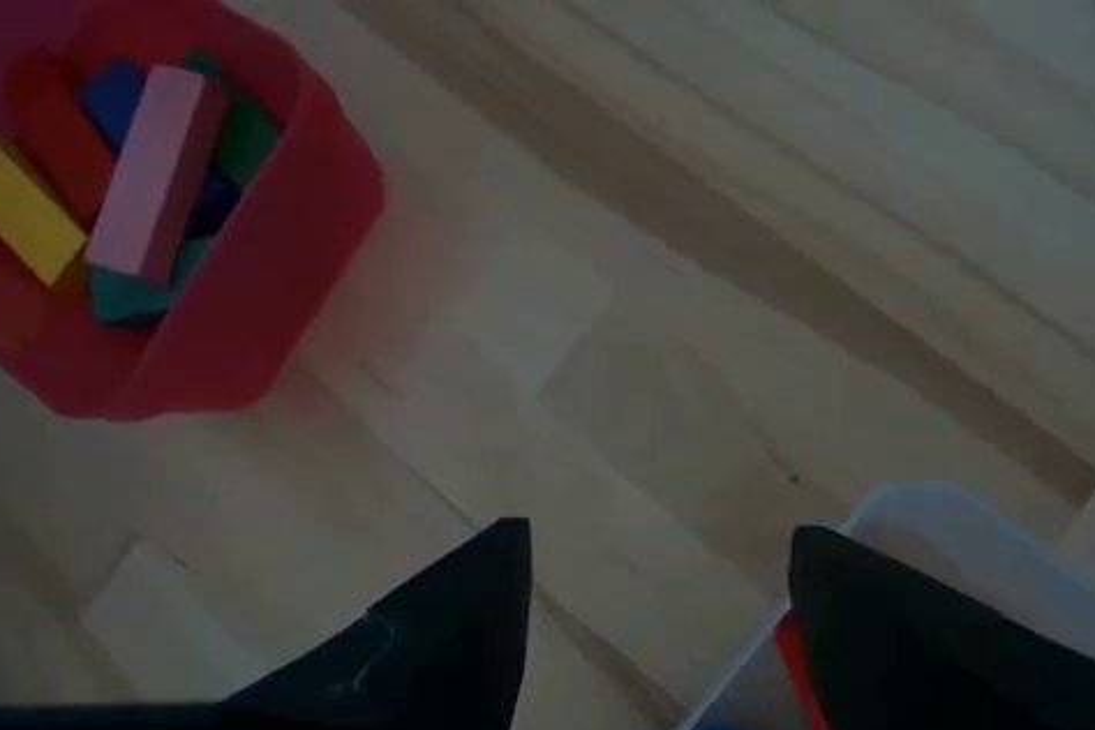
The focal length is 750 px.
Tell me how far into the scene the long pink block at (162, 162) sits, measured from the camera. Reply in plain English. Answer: From where the picture was taken, the long pink block at (162, 162) is about 0.259 metres away.
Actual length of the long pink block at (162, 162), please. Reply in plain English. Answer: In real life, the long pink block at (162, 162) is about 0.074 metres long.
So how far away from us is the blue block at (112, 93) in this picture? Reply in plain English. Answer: The z-distance from the camera to the blue block at (112, 93) is 0.284 metres.
